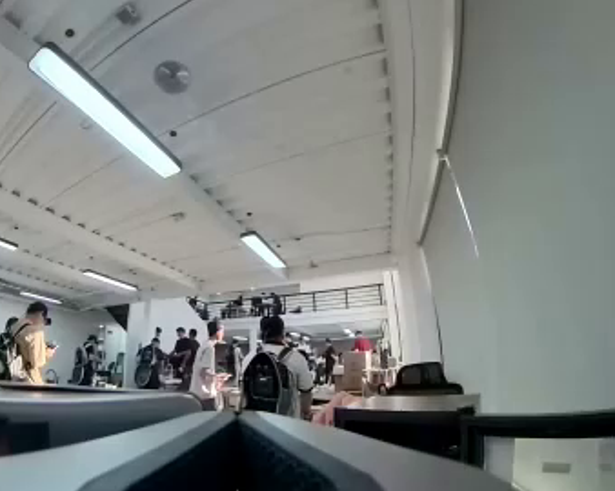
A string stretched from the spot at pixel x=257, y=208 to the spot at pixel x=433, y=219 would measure 189 centimeters.
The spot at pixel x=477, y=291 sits 189 centimeters from the camera.
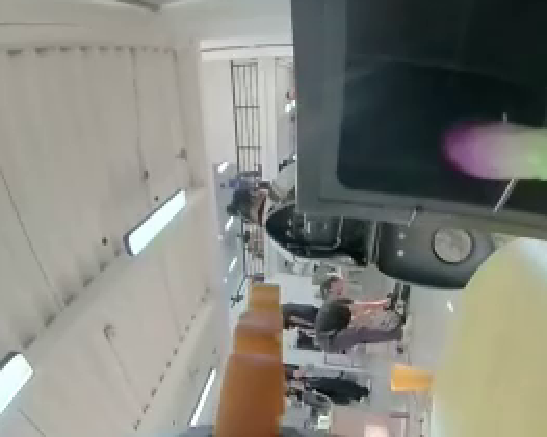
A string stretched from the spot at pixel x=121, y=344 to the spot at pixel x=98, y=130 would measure 206 centimeters.
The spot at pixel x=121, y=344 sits 275 centimeters from the camera.
